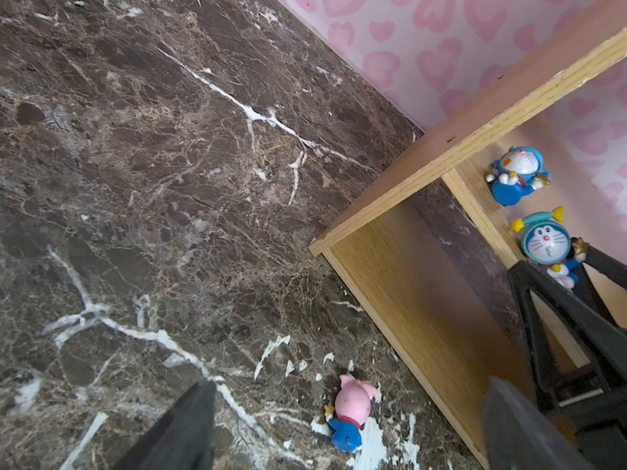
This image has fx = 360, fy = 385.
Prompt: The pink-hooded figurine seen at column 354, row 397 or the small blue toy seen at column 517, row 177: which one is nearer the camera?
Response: The small blue toy.

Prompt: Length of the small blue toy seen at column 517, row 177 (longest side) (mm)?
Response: Approx. 44 mm.

